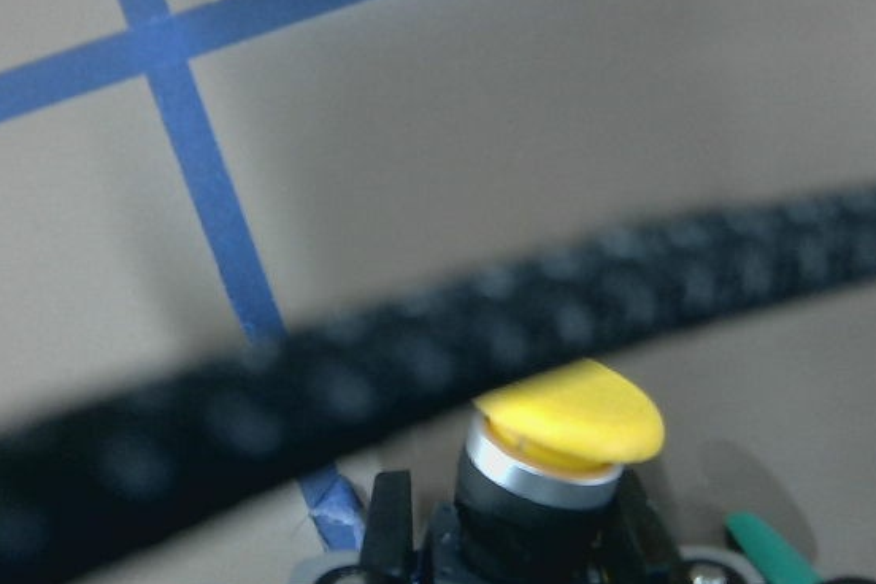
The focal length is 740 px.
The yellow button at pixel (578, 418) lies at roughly 13.3 cm from the camera.
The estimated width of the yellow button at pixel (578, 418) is 2.9 cm.
